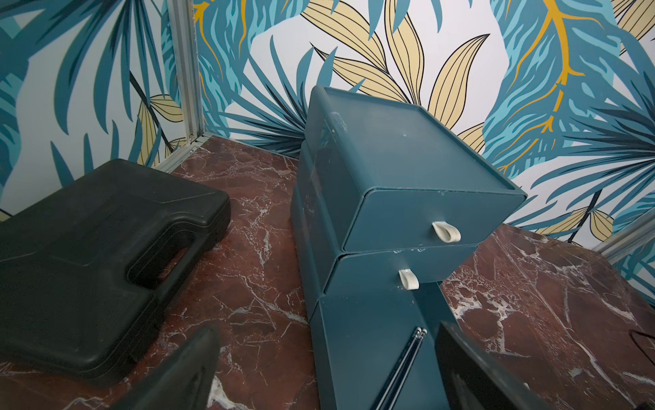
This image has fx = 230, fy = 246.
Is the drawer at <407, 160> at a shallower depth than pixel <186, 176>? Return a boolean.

True

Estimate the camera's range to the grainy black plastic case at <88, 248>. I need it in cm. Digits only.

24.5

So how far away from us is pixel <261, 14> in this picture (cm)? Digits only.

45.4

